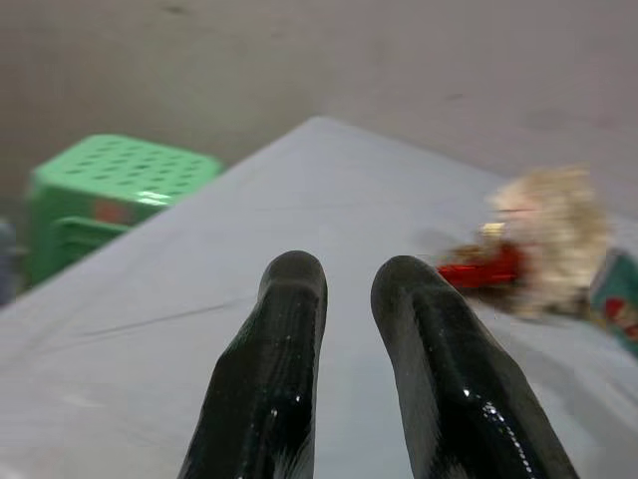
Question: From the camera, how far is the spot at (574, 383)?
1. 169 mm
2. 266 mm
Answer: 2. 266 mm

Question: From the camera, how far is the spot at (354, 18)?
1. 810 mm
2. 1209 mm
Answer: 1. 810 mm

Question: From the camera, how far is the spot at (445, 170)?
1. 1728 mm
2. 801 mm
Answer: 2. 801 mm

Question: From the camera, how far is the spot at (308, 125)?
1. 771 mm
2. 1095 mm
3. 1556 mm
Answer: 1. 771 mm

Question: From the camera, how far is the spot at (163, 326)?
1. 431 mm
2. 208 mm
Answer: 2. 208 mm

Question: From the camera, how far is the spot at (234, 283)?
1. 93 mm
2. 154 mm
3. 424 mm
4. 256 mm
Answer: 4. 256 mm

